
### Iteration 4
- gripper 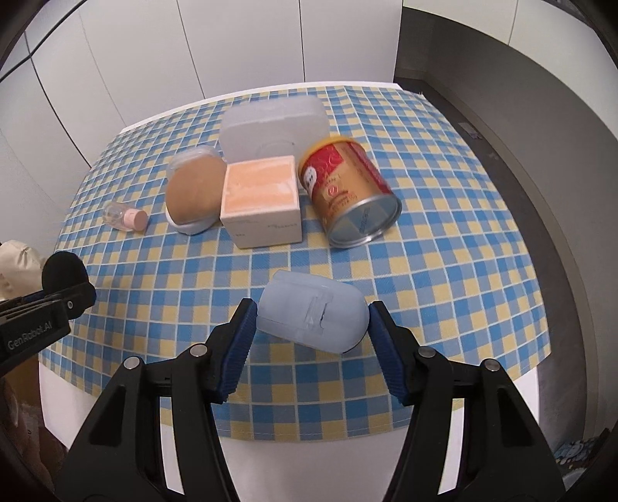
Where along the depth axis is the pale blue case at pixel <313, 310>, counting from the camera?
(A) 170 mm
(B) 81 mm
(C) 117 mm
(C) 117 mm
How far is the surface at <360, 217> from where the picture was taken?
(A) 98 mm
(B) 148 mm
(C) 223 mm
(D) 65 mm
(B) 148 mm
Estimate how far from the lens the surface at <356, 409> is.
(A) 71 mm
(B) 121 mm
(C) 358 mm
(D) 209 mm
(B) 121 mm

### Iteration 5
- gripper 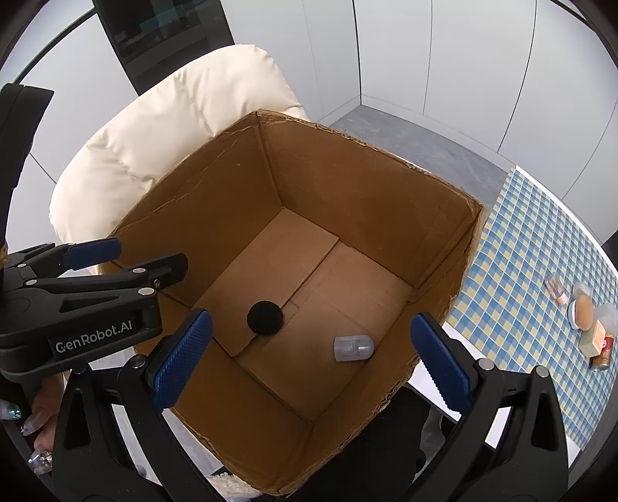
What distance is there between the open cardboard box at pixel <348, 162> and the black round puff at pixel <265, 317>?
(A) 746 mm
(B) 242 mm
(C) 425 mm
(B) 242 mm
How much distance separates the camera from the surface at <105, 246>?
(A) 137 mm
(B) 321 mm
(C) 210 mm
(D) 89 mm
(A) 137 mm
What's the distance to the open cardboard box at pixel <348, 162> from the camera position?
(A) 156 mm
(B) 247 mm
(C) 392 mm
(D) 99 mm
(B) 247 mm
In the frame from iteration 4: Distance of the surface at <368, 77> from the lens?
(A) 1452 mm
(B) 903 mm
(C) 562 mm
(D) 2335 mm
(B) 903 mm
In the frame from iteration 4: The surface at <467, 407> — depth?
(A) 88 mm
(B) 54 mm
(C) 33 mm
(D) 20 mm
(B) 54 mm
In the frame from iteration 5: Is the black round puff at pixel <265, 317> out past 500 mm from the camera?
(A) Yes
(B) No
(B) No
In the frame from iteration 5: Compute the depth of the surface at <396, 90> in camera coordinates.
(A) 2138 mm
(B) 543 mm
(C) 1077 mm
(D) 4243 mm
(C) 1077 mm
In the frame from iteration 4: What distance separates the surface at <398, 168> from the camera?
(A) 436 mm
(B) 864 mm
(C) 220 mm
(C) 220 mm
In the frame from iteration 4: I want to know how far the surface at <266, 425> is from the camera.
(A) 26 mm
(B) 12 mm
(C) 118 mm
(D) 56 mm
(C) 118 mm
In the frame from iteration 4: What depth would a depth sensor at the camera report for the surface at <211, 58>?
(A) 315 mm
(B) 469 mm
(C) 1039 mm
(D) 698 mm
(D) 698 mm
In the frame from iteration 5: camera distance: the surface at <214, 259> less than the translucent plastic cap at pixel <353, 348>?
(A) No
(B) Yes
(A) No
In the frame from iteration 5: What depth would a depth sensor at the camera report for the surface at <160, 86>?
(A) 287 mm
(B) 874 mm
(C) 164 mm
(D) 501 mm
(A) 287 mm
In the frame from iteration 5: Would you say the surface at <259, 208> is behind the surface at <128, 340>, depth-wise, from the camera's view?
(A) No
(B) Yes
(B) Yes
